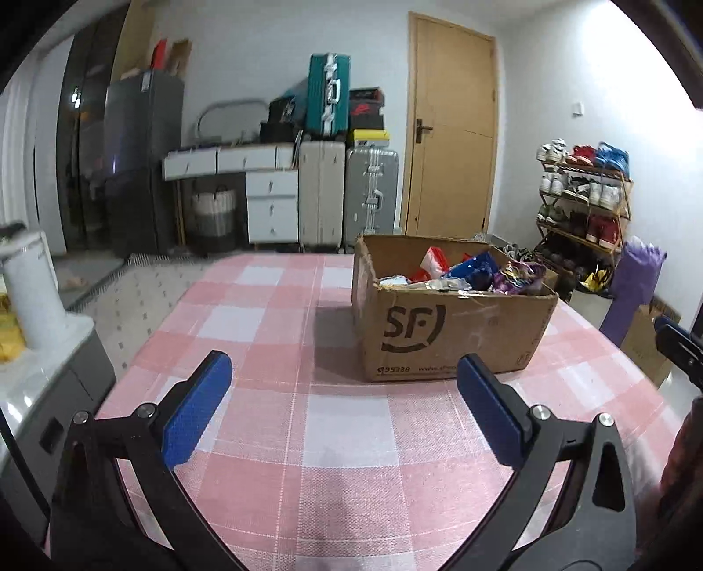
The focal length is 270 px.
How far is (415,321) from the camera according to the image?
0.25 metres

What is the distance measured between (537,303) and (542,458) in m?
0.26

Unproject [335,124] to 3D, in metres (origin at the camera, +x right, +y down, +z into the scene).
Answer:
(-0.086, -1.267, 2.021)

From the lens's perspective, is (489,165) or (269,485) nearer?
(269,485)

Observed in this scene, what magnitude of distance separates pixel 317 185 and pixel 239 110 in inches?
44.20

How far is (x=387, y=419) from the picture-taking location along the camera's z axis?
0.807 ft

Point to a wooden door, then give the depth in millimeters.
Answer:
(447, 157), 2906 millimeters

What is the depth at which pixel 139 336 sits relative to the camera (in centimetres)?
113.0

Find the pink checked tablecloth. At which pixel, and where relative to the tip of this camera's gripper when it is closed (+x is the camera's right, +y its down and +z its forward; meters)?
(307, 421), offset (-0.037, 0.110, 0.109)

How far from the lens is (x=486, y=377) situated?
8.4cm

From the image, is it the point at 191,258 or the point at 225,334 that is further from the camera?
the point at 191,258

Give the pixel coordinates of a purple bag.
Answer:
[632, 290]

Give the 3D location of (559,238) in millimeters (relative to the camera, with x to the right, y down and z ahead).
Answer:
(1894, -333, 1830)

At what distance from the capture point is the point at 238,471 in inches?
6.91

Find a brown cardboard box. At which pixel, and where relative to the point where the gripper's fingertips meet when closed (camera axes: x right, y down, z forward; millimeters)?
[458,334], offset (115, 25, 125)

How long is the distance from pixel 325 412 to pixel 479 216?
11.986 ft

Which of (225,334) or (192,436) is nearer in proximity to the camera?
(192,436)

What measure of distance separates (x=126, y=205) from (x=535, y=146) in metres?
4.23

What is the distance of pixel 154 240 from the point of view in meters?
1.98

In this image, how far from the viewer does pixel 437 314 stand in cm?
24.6

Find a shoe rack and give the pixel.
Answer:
(581, 211)

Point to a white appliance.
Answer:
[30, 286]

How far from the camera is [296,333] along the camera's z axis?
0.38m
